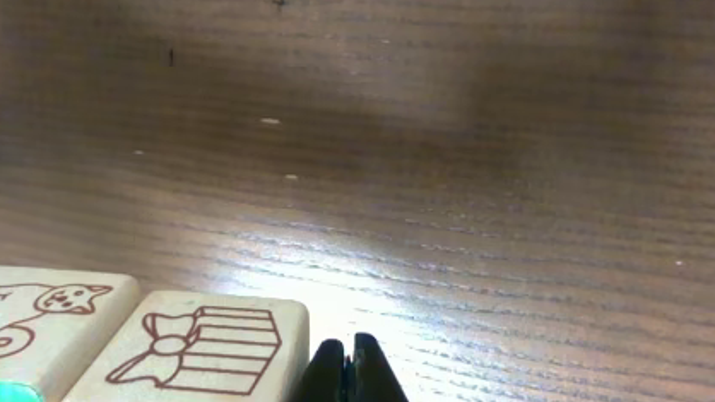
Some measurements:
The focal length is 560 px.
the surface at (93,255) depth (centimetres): 17.5
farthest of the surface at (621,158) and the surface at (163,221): surface at (163,221)
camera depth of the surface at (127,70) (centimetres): 17.0
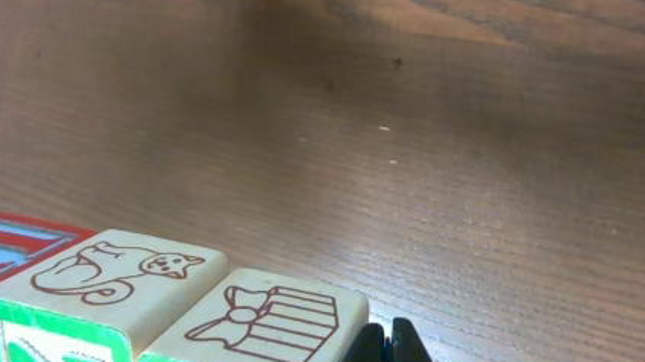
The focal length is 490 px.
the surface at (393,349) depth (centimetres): 7.9
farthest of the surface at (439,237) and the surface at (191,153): surface at (191,153)
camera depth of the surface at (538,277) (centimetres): 21.5
